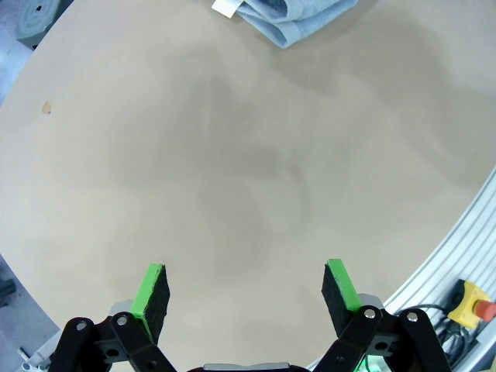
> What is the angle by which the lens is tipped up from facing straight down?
Approx. 5°
